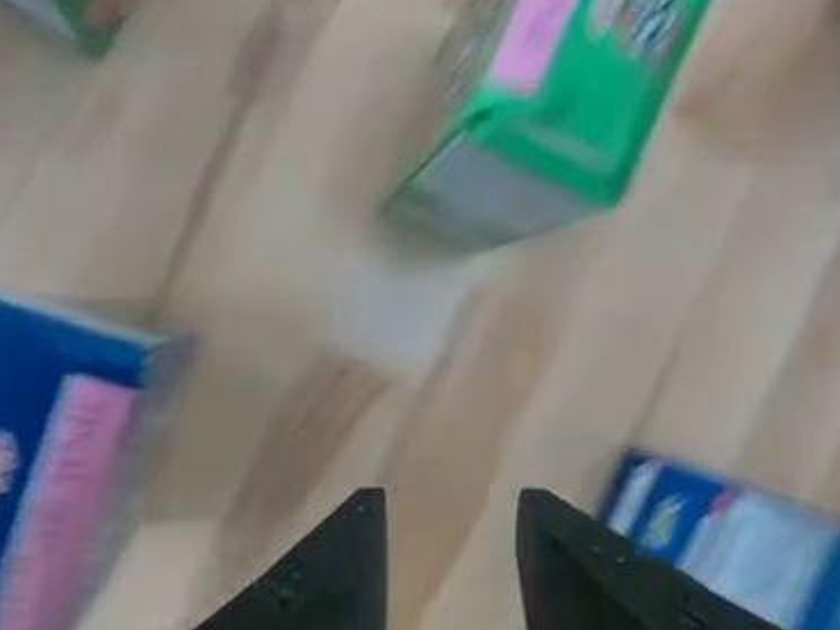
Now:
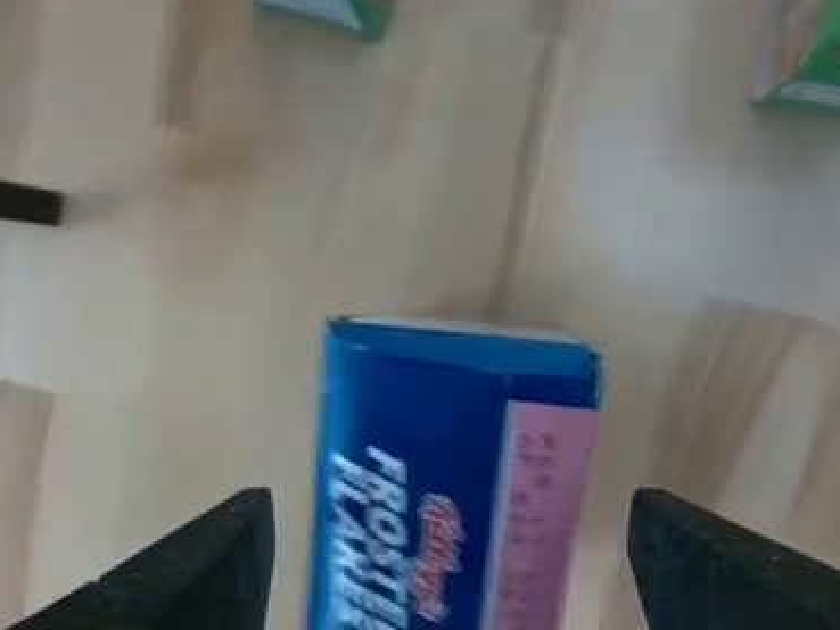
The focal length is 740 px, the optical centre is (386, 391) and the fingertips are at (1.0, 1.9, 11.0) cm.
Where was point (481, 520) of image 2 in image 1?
[29, 456]
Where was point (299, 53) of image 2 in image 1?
[18, 44]
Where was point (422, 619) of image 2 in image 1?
out of view
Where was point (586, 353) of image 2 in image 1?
[141, 350]
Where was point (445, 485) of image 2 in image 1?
[8, 426]
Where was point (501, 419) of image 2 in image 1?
[59, 384]
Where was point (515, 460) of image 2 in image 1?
[68, 417]
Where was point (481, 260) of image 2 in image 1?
[145, 272]
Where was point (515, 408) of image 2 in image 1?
[75, 378]
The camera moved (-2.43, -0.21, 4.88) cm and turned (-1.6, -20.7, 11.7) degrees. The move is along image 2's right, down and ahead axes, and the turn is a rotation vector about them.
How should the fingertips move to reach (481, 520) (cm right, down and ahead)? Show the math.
Match in image 1: (29, 456)
Lens distortion: small
With the camera's turn undone = (29, 456) rotated by (1.6, 20.7, -11.7) degrees = (335, 469)
Shift in x = 335 − 481 = -146 px
Pixels from centre = 335 − 386 = -51 px
Depth = (focal length × move right − pixels from centre × move ahead) ÷ shift = (740 × (-2.43) − (-51) × 4.88) ÷ (-146) = (-1798.2 − (-248.88)) ÷ (-146) = -1549.32 ÷ (-146) = 10.6 cm
Right of the camera = (x − centre x) × depth ÷ focal length = (481 − 386) × 10.6 ÷ 740 = 1.4 cm
Down from the camera = (y − centre y) × depth ÷ focal length = (520 − 391) × 10.6 ÷ 740 = 1.8 cm
From the fingertips = (right, down, depth) − fingertips = (1.4, 1.8, 10.6) − (1.0, 1.9, 11.0) = (0.4, -0.1, -0.4) cm
Would closing now pinch that exact spot? yes
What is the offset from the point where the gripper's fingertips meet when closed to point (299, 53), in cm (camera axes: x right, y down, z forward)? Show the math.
Match in image 1: (18, 44)
Lens distortion: small
With the camera's turn undone = (18, 44) rotated by (1.6, 20.7, -11.7) degrees = (252, 108)
Shift in y = 108 − 53 = 55 px
Pixels from centre = 108 − 391 = -283 px
Depth = (focal length × move down − pixels from centre × move ahead) ÷ shift = (740 × (-0.21) − (-283) × 4.88) ÷ 55 = (-155.4 − (-1381.04)) ÷ 55 = 1225.64 ÷ 55 = 22.3 cm
Right of the camera = (x − centre x) × depth ÷ focal length = (299 − 386) × 22.3 ÷ 740 = -2.6 cm
Down from the camera = (y − centre y) × depth ÷ focal length = (53 − 391) × 22.3 ÷ 740 = -10.2 cm
From the fingertips = (right, down, depth) − fingertips = (-2.6, -10.2, 22.3) − (1.0, 1.9, 11.0) = (-3.6, -12.1, 11.3) cm
Would closing now pinch that exact spot? no
